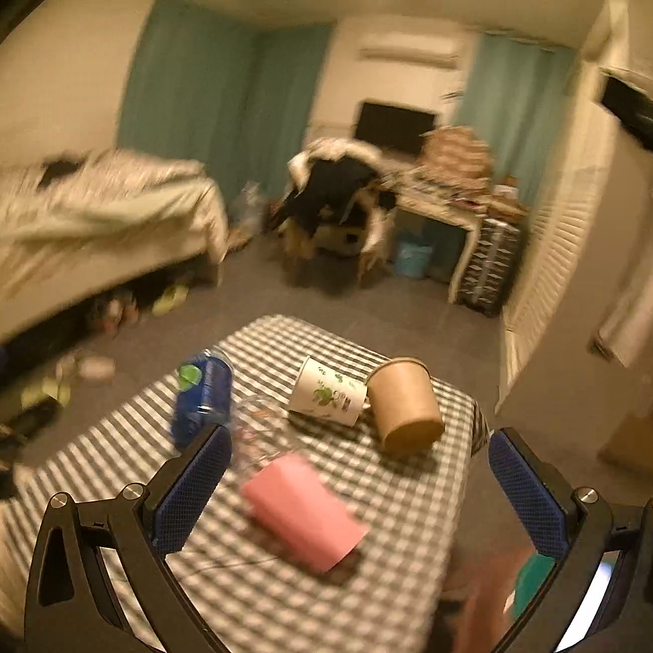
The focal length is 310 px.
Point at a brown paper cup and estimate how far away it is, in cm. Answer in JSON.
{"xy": [407, 405], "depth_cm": 33.2}
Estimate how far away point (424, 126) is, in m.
2.156
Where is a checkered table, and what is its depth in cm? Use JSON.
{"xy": [402, 507], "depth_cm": 29.0}
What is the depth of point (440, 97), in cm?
202.1
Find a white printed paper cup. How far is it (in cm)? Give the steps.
Location: (329, 392)
Opposite edges: (296, 382), (362, 408)
Size in the image = sqrt((362 - 296)^2 + (408 - 382)^2) = 71 px
Physical size ≈ 8.2 cm
Distance = focal length * physical size / size in the image = 310 * 8.2 / 71 = 35.8 cm
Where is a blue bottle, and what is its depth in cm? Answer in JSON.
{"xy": [200, 397], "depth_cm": 27.5}
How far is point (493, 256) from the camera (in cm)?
203.4
